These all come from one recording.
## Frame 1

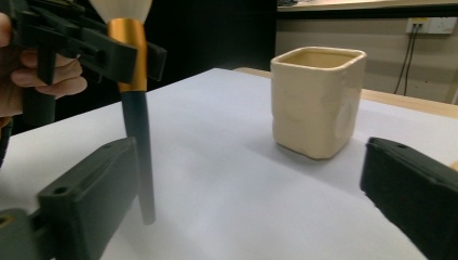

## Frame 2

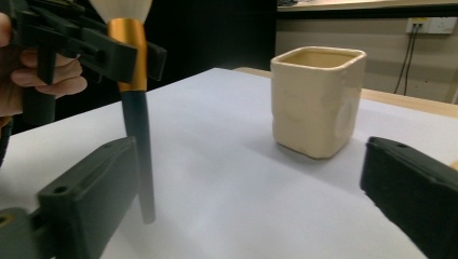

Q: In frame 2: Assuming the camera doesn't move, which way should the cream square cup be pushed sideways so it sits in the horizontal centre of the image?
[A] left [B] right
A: A
